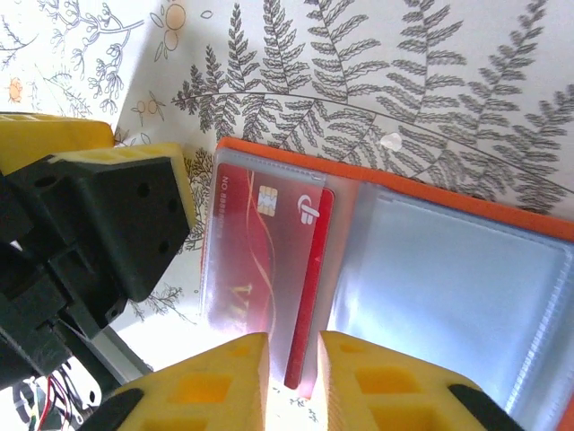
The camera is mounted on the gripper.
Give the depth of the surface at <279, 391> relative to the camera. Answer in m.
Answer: 0.164
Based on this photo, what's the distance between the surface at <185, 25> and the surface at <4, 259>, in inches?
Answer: 4.7
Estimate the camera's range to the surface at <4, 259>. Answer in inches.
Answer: 4.3
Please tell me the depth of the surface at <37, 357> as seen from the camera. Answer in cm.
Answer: 11.1
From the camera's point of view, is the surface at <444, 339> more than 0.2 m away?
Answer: No.
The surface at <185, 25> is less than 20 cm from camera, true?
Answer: Yes.
